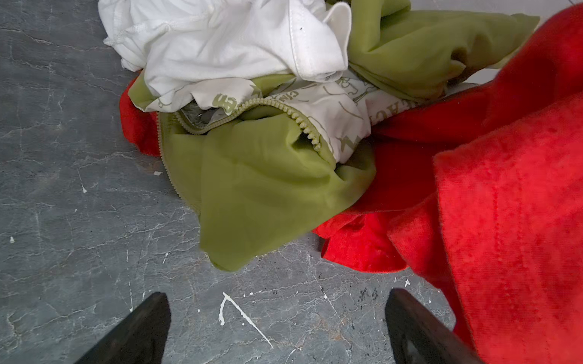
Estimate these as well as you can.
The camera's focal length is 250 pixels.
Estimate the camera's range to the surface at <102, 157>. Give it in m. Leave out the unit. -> 0.226
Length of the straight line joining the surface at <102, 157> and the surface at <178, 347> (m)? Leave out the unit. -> 0.172
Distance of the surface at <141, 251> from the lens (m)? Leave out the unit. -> 0.223
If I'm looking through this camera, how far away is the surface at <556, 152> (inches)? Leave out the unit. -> 3.7
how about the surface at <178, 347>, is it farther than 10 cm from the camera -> Yes.
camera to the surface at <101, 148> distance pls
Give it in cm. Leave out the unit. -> 22.8
